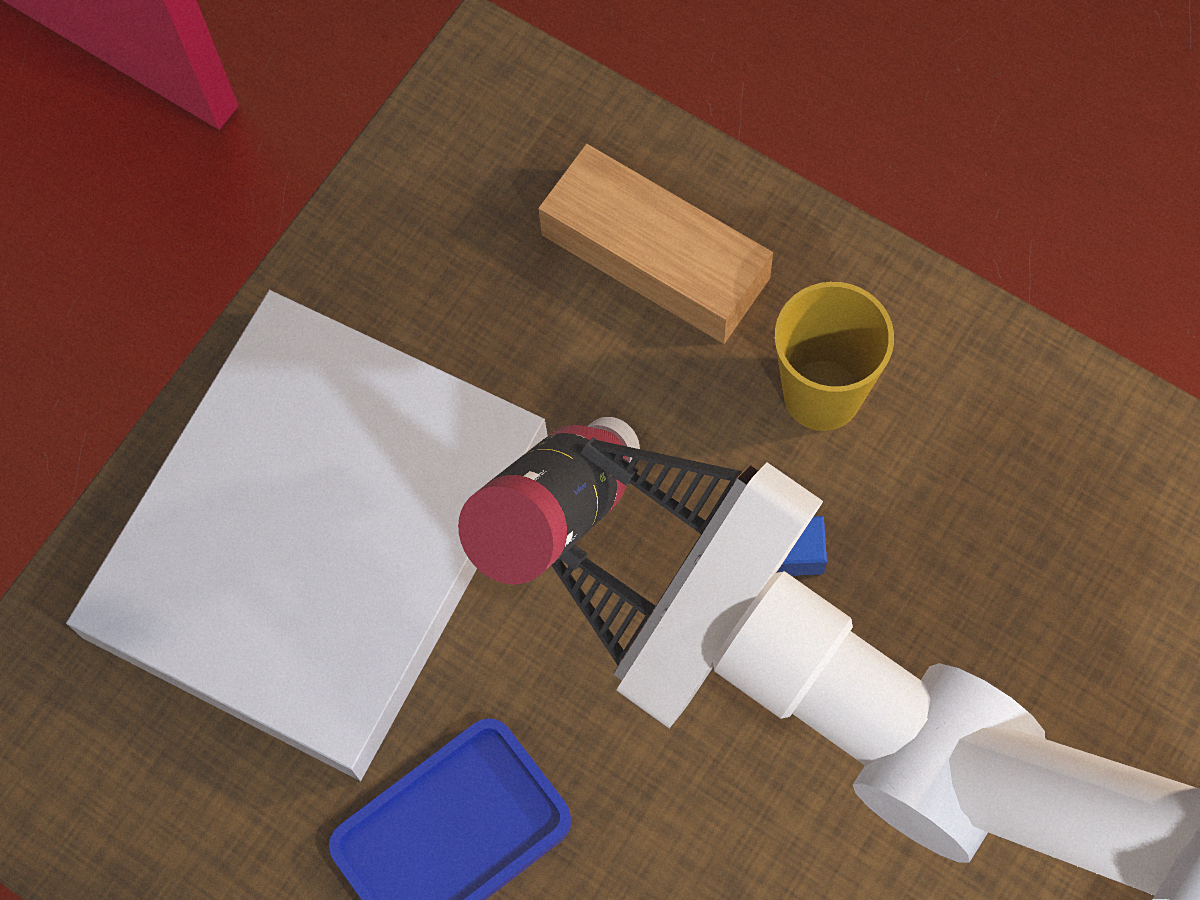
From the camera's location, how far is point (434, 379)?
3.823ft

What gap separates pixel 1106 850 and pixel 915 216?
142.1 centimetres

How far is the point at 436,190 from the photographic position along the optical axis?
124.5cm

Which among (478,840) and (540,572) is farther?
(478,840)

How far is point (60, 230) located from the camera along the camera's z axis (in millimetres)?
2193

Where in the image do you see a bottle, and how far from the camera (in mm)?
[542,503], 884 mm

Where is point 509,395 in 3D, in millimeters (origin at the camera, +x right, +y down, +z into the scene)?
(-54, -32, 1198)

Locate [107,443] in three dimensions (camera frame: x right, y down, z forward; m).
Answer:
(-0.514, -0.007, 2.108)

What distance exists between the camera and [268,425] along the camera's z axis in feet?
3.802

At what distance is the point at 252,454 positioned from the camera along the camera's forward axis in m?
1.153

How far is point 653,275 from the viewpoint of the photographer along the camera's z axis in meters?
1.181

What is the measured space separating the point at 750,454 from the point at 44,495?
1.126m

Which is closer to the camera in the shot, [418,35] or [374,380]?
[374,380]

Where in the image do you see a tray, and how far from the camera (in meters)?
[454,823], 1.111 meters

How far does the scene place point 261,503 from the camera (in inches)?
45.00

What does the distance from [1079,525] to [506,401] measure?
0.337 metres

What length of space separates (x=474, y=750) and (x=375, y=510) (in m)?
0.145

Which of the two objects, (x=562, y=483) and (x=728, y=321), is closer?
(x=562, y=483)

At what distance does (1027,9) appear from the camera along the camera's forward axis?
88.53 inches
